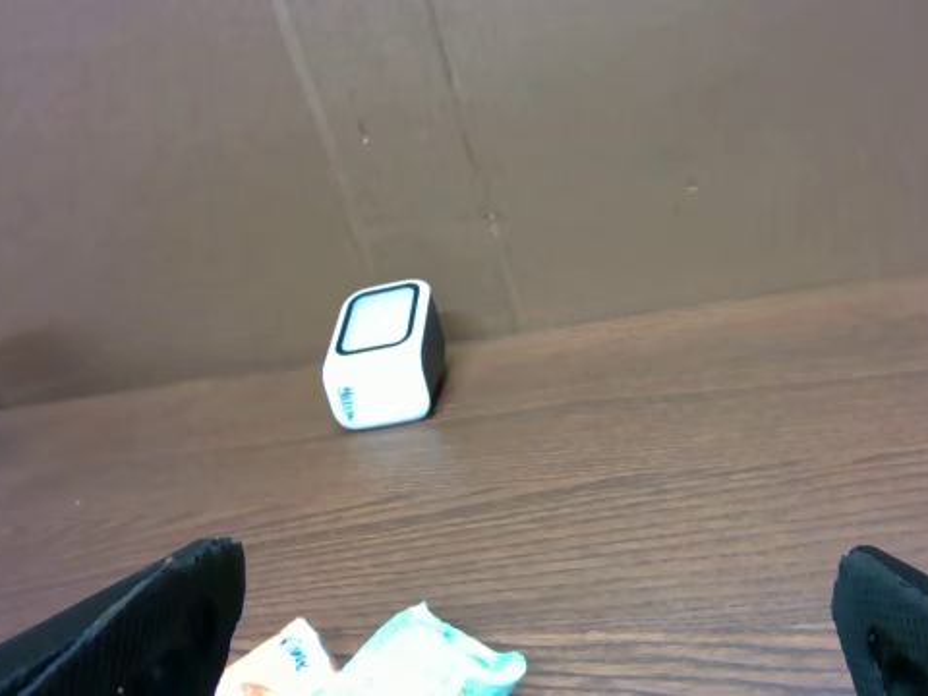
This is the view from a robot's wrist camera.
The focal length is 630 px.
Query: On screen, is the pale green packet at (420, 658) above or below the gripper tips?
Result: below
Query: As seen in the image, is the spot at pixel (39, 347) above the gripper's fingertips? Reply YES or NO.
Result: YES
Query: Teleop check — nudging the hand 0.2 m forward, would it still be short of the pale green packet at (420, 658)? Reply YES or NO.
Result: NO
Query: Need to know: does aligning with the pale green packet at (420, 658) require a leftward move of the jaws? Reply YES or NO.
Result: YES
